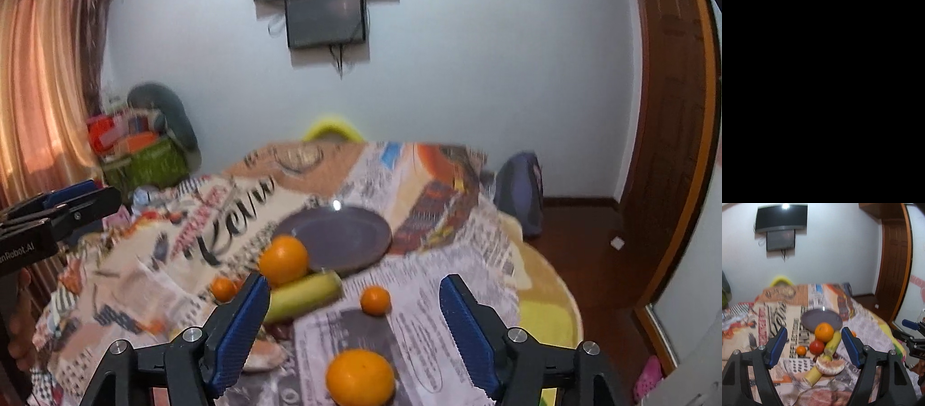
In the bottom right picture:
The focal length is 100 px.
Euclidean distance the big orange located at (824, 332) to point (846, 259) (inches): 62
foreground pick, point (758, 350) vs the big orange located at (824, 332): point (758, 350)
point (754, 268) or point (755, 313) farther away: point (754, 268)
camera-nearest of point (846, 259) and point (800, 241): point (800, 241)
